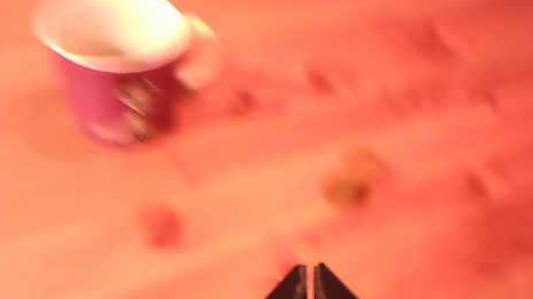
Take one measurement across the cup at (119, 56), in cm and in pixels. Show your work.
Real size ≈ 9.7 cm
Edge pixels: (65, 83), (196, 18)
Size in the image = √((196 - 65)² + (83 - 18)²) = 146 px
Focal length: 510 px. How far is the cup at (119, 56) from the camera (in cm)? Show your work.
Distance from the camera = focal length · real size / size in the image = 510 · 9.7 / 146 = 33.9 cm
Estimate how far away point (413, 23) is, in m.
0.51
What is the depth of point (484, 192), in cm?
38.0
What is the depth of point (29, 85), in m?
0.38
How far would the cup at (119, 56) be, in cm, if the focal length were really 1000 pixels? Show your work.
Distance from the camera = focal length · real size / size in the image = 1000 · 9.7 / 146 = 66.4 cm
